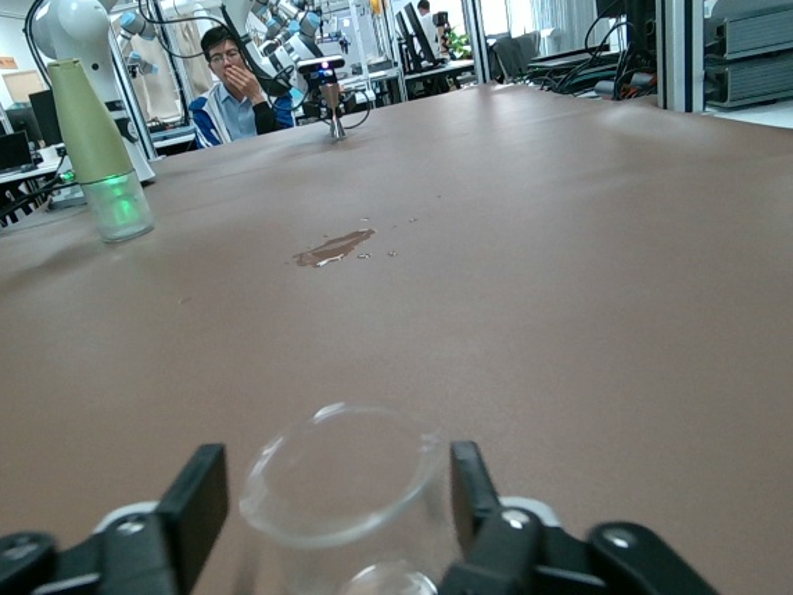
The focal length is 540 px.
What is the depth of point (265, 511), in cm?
21.0
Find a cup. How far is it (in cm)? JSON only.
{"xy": [348, 490], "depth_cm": 21.1}
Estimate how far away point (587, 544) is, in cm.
10.3
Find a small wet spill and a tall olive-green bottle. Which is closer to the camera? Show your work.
Small wet spill: at (336, 248), depth ≈ 49.9 cm
Tall olive-green bottle: at (92, 140), depth ≈ 67.5 cm
Comparison: 49.9 < 67.5
Closer: small wet spill
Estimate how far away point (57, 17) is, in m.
1.003
